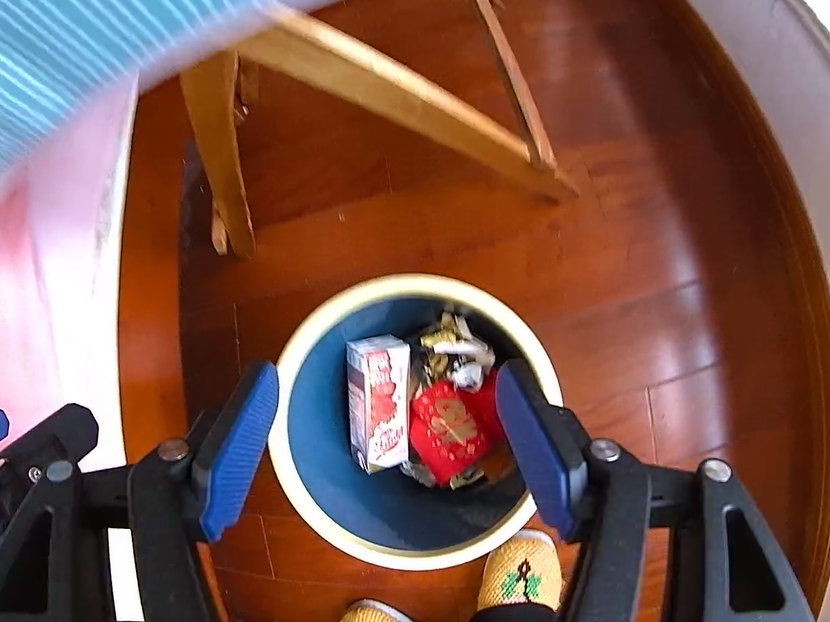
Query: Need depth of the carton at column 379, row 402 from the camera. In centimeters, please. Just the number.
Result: 39
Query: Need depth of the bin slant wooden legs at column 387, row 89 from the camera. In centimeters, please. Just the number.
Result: 30
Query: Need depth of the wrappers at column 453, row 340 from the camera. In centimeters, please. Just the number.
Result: 38
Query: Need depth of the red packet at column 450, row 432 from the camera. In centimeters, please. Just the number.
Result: 39
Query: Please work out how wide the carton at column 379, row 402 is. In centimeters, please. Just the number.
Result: 6
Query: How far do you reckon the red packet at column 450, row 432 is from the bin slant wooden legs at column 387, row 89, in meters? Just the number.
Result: 0.32
